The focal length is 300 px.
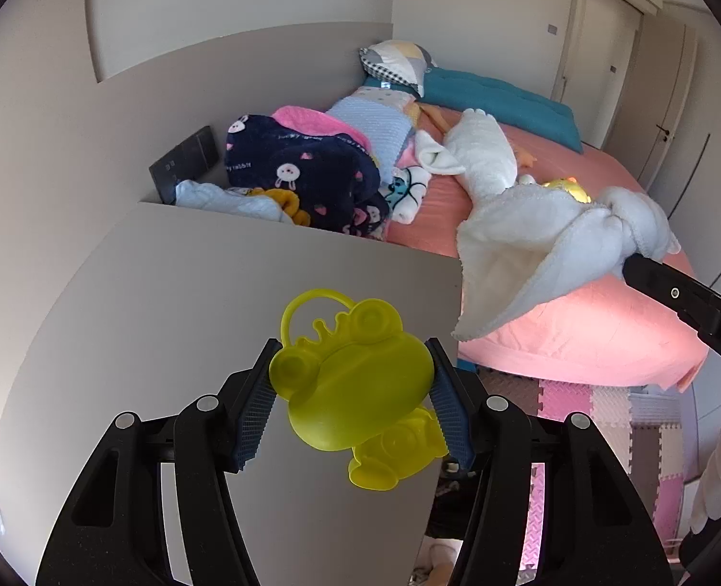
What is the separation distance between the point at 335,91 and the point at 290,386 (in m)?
1.34

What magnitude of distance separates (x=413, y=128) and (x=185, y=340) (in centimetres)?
98.5

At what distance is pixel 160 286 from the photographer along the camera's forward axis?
0.27m

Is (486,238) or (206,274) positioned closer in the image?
(486,238)

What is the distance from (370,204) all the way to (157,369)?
455 millimetres

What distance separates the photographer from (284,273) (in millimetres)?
291

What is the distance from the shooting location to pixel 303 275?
0.29 metres

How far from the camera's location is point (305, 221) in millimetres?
491

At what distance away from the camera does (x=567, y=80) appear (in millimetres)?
2370

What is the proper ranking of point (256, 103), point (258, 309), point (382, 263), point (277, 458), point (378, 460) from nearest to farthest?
point (378, 460)
point (277, 458)
point (258, 309)
point (382, 263)
point (256, 103)

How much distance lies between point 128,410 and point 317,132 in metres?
0.54

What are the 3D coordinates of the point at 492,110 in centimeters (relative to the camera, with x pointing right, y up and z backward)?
(77.1, 104.0, -134.8)

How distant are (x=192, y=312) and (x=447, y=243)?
617 millimetres

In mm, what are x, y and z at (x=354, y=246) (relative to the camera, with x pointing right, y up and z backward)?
(-7, 51, -318)

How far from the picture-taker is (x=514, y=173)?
833 millimetres

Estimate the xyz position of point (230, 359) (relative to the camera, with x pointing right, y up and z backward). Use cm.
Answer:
(-11.0, -5.8, -23.3)

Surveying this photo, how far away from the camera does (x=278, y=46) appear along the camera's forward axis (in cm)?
56.9

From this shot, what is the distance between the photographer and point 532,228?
0.10 meters

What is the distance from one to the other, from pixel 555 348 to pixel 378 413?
95.5cm

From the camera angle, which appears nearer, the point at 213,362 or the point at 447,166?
the point at 213,362

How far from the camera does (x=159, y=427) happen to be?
0.07 meters

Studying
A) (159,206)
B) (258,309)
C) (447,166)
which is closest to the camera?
(258,309)

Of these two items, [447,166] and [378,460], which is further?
[447,166]
